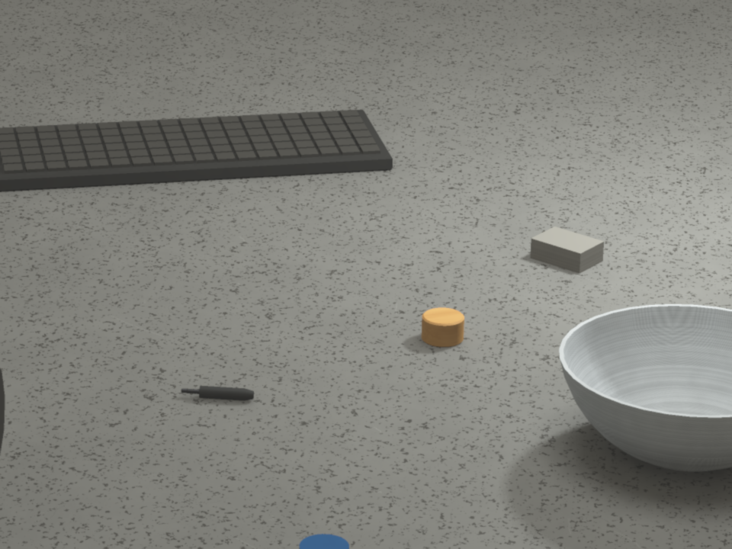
- what is distance of the cylinder at (442, 327) to the camera
Spell it out.
- Two hundred eleven centimetres
- Work out whether the plug at (221, 393) or the keyboard at (189, 150) is the more distant one.
- The keyboard
- How far does pixel (720, 56) lie from the point of view of this shot? Spell it out.
- Two hundred seventy-nine centimetres
- I need to know which is nearer the camera, the block at (566, 249) or pixel (112, 438).
- Pixel (112, 438)
- What's the distance between pixel (413, 527) and the keyboard at (189, 150)? Spell it out.
- Seventy-one centimetres
- Length of the straight line joining the cylinder at (442, 327) and the block at (566, 249)? Spell it out.
- Nineteen centimetres
